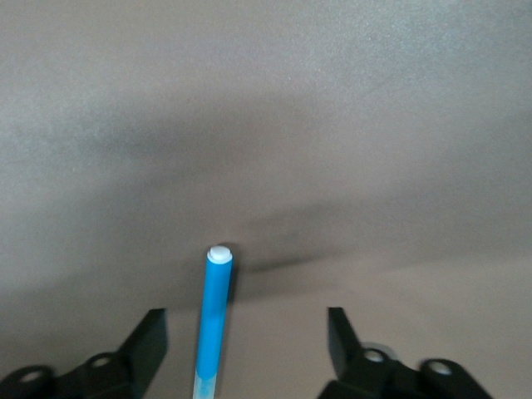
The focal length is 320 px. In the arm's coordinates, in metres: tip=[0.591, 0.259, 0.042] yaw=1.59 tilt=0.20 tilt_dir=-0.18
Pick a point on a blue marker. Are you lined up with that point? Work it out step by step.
Blue marker: pixel (219, 265)
Going straight down, the gripper lands at: (253, 270)
Error right in the image ≈ -0.019 m
Error up in the image ≈ 0.011 m
Image right, in the arm's axes = (cos(yaw), sin(yaw)) = (cos(1.59), sin(1.59)) = (-0.019, 1.000)
Image up, in the arm's axes = (-sin(yaw), cos(yaw)) = (-1.000, -0.019)
Move = error right × image right + error up × image up = -0.019 × (-0.019, 1.000) + 0.011 × (-1.000, -0.019) = (-0.011, -0.019) m
New position = tip + move = (0.591, 0.259) + (-0.011, -0.019) = (0.580, 0.240) m
Distance to move = √((-0.011)² + (-0.019)²) = 0.022 m
Lined up (within 0.02 m)? 0.022 ≥ 0.02, so no
